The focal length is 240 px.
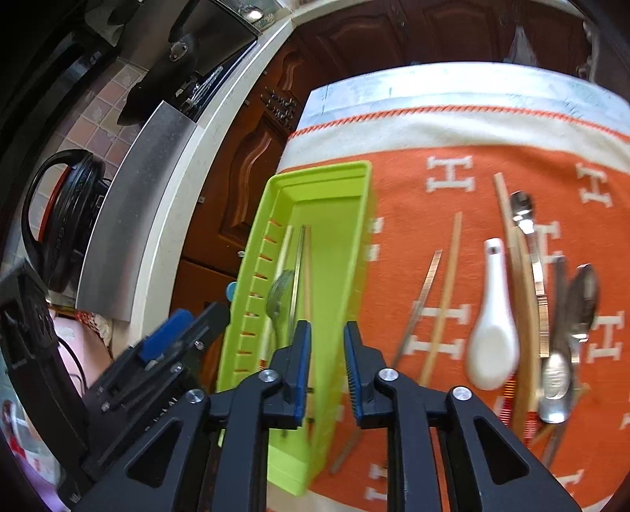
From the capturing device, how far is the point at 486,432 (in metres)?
0.05

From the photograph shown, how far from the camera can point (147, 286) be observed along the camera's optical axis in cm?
23.9

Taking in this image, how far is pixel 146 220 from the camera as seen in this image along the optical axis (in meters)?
0.28

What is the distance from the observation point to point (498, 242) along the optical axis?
16.5cm

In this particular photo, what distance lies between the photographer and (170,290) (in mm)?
267

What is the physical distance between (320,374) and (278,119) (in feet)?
1.75

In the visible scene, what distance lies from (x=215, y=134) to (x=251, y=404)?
394mm

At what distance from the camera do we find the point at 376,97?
0.28 meters

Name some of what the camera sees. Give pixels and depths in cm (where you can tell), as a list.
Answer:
- white ceramic spoon (493, 327): 13.9 cm
- metal fork (277, 294): 24.7 cm
- lime green utensil tray (354, 244): 17.8 cm
- orange H-patterned cloth (433, 130): 22.1 cm
- black pot (66, 212)
- white kitchen counter (205, 157): 30.5 cm

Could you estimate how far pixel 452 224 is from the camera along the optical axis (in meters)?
0.19

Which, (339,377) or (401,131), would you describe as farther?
(401,131)

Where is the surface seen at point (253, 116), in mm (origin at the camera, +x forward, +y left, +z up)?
(410, 149, 318)

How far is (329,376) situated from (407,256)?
12.0cm

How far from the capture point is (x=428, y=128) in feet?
0.74

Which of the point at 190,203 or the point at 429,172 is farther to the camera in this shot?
the point at 190,203

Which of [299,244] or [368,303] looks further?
[299,244]

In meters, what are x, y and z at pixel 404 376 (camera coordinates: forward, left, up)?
(0.078, -0.028, -0.038)

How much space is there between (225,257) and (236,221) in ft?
0.23
